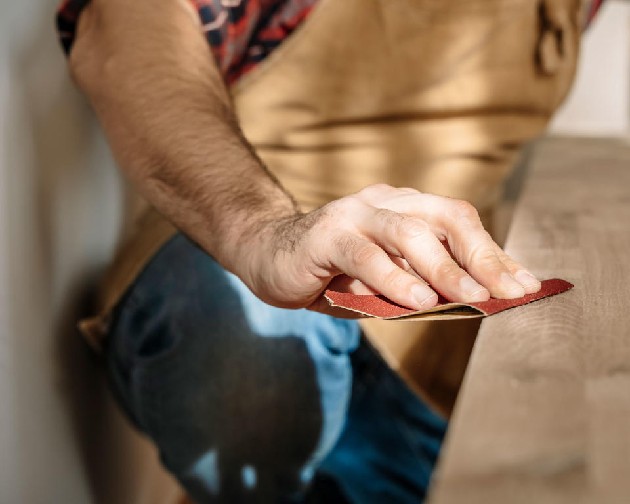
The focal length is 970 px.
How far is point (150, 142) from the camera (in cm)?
73.9
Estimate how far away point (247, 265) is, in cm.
65.1
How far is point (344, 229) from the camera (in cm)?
59.0
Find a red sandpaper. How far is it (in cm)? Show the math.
Location: (442, 306)
Edges: (334, 306), (572, 286)
Apparent size = √((572 - 334)² + (306 - 286)²) = 239 px
Physical size ≈ 13.5 cm
Depth = focal length × physical size / apparent size = 970 × 13.5 / 239 = 54.8 cm
